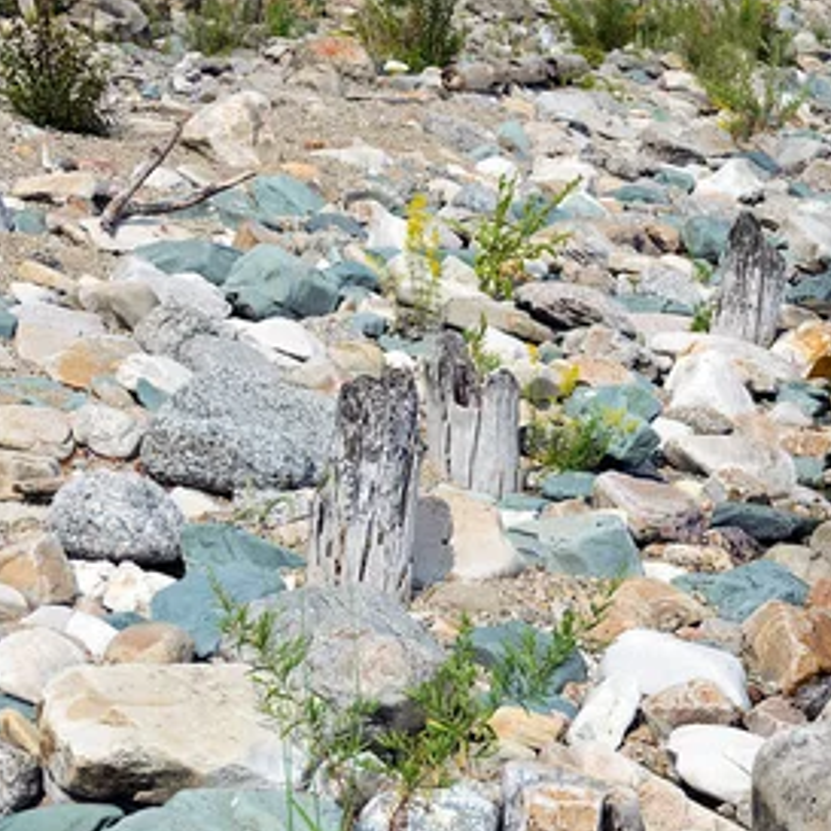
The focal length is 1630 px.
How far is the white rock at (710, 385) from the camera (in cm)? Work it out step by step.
Edge pixels: (665, 389), (749, 389)
Actual size ≈ 35.8 cm
Size in the image = 749 − 665 = 84 px
Distance from the camera = focal length × actual size ÷ size in the image = 1630 × 35.8 ÷ 84 = 694.7 cm
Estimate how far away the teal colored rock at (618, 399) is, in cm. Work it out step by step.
Edge pixels: (564, 400), (661, 410)
Actual size ≈ 39.2 cm
Size in the image = √((661 − 564)² + (410 − 400)²) = 98 px
Distance from the camera = focal length × actual size ÷ size in the image = 1630 × 39.2 ÷ 98 = 652.0 cm
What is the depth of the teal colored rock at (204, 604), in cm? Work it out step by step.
Edge pixels: (194, 651), (278, 573)
Actual size ≈ 30.0 cm
Size in the image = √((278 − 194)² + (651 − 573)²) = 115 px
Distance from the camera = focal length × actual size ÷ size in the image = 1630 × 30.0 ÷ 115 = 425.2 cm
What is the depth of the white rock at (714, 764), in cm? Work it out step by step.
Edge pixels: (664, 743), (763, 743)
Actual size ≈ 24.1 cm
Size in the image = 763 − 664 = 99 px
Distance from the camera = focal length × actual size ÷ size in the image = 1630 × 24.1 ÷ 99 = 396.8 cm
